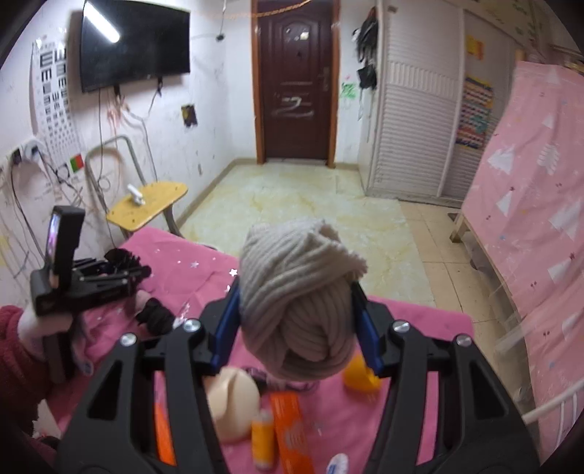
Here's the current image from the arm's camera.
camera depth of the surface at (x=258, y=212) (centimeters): 177
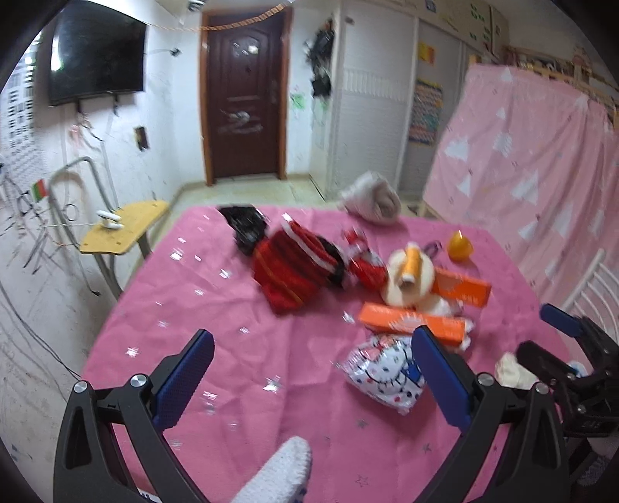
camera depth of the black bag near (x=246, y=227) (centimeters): 27
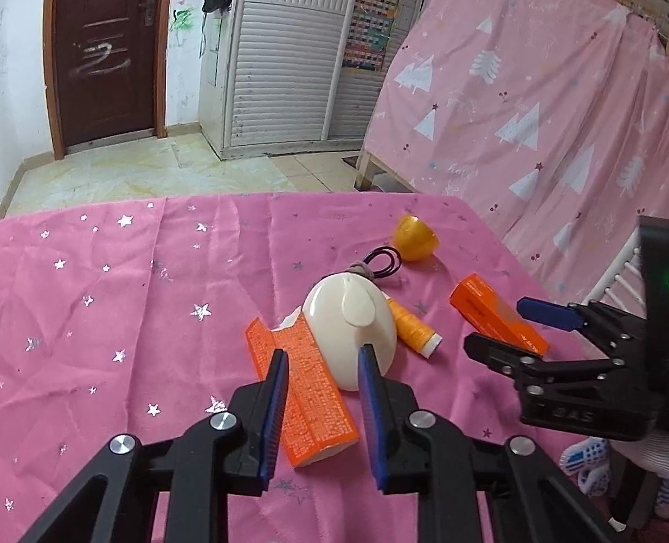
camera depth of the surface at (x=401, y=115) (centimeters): 155
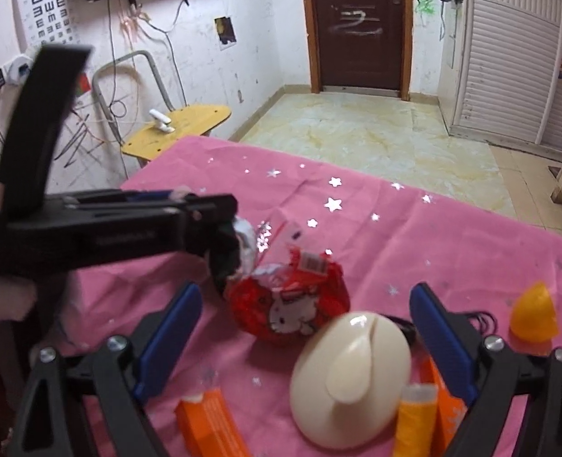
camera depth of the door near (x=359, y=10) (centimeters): 170
